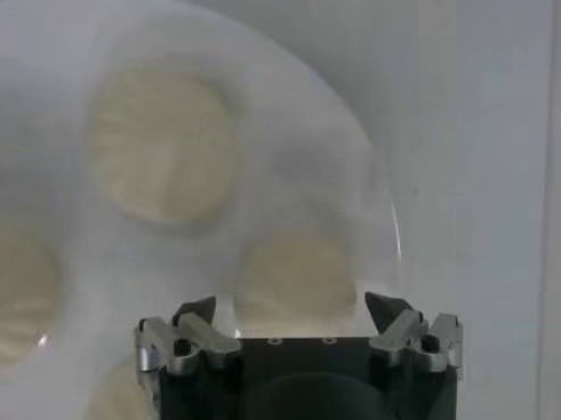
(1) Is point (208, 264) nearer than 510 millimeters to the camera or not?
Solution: Yes.
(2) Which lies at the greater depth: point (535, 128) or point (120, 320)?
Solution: Point (535, 128) is further.
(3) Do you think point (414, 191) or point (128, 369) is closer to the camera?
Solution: The nearer one is point (128, 369).
